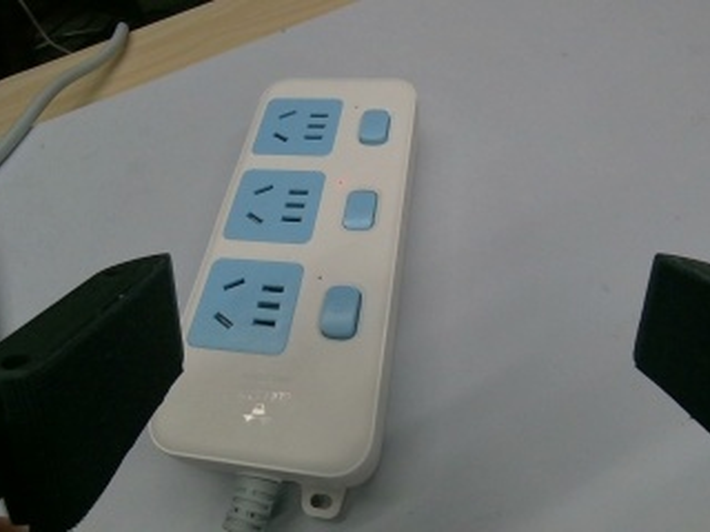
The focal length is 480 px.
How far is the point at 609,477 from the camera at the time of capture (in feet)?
0.482

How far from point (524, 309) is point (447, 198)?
0.198 ft

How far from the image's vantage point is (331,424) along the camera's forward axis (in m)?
0.140

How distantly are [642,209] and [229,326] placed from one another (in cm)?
16.9

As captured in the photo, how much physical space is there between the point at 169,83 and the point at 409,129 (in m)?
0.161

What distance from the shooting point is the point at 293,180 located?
0.188 meters

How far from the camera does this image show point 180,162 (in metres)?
0.244

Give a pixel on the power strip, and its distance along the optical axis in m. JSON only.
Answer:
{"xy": [296, 278], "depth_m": 0.166}

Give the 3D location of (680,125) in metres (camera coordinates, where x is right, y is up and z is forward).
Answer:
(0.148, 0.064, 0.213)

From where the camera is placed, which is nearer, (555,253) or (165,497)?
(165,497)

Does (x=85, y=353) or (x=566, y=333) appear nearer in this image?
(x=85, y=353)

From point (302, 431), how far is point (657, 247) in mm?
152

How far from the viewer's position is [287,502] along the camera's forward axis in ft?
0.515

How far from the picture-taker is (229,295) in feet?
0.544

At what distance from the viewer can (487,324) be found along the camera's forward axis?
0.584 feet

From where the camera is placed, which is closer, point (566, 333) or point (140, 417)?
point (140, 417)

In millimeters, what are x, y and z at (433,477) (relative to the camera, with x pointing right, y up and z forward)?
(26, -69, 155)

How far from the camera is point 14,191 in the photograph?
250 millimetres
